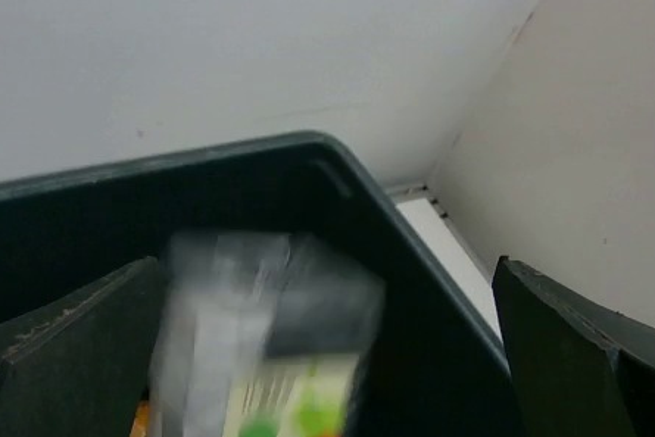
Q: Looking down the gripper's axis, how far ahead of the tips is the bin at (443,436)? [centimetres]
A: 2.9 centimetres
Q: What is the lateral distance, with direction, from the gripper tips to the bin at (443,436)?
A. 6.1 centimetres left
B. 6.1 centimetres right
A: B
